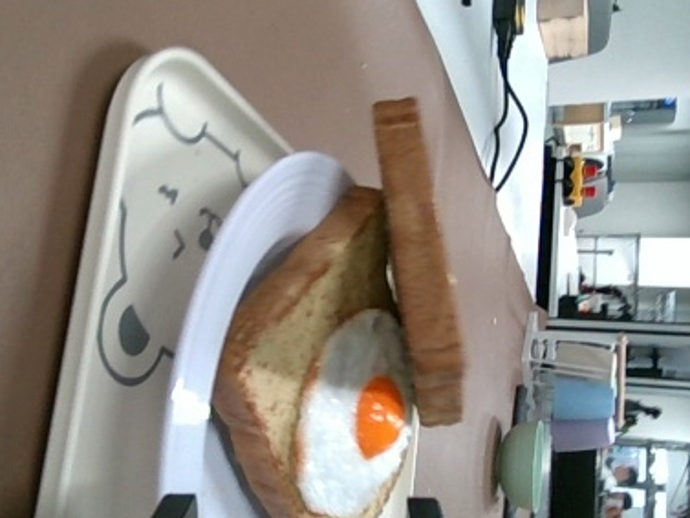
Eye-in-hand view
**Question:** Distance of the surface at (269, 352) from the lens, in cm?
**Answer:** Maybe 25.2 cm.

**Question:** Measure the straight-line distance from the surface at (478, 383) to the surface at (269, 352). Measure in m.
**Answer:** Estimated: 0.659 m.

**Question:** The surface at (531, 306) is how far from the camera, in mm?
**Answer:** It's about 1408 mm away.

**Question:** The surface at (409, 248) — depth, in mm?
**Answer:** I'd estimate 272 mm.

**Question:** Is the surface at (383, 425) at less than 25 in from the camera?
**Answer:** Yes

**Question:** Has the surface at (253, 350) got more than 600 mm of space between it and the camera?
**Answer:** No

